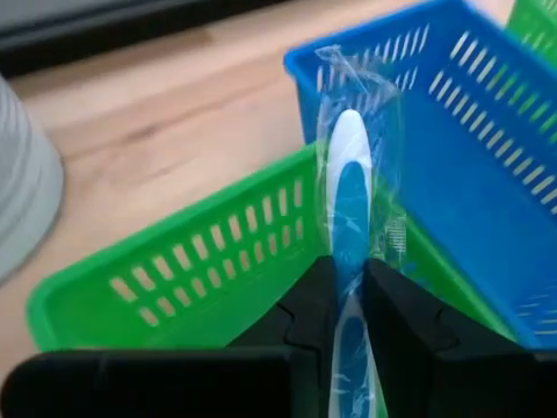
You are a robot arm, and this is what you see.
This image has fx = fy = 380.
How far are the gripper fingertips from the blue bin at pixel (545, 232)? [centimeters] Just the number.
14.2
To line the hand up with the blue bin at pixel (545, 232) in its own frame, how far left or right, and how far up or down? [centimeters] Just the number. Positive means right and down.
(11.1, 2.2)
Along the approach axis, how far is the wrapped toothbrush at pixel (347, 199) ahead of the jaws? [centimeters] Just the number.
0.6
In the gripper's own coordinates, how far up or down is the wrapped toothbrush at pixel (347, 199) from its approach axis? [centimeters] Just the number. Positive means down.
-2.2
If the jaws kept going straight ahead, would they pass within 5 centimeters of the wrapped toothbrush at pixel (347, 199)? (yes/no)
yes
